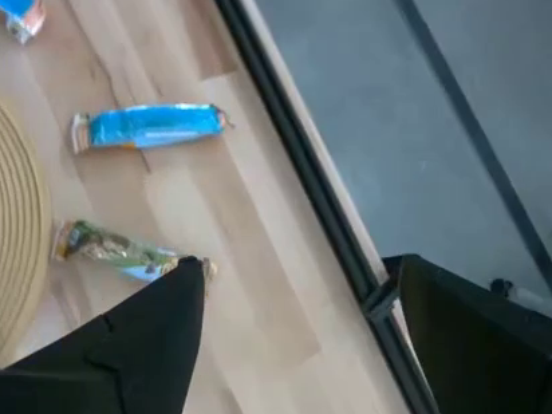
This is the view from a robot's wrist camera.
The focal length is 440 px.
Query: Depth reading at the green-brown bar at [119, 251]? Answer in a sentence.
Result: The camera sees the green-brown bar at [119, 251] at a depth of 33.9cm.
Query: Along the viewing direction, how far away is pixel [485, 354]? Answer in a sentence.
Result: The range from the camera to pixel [485, 354] is 7.3cm.
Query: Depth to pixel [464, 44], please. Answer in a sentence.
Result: Measured from the camera, pixel [464, 44] is 172.6cm away.
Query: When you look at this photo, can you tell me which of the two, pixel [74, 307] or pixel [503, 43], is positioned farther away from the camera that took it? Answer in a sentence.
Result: Between pixel [74, 307] and pixel [503, 43], the object deeper in the scene is pixel [503, 43].
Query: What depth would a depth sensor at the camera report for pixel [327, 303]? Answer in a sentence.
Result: Seen from the camera, pixel [327, 303] lies at a depth of 40.7cm.
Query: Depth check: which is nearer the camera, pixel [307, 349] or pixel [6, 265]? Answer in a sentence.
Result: When pixel [307, 349] and pixel [6, 265] are compared by distance to the camera, the closer is pixel [6, 265].
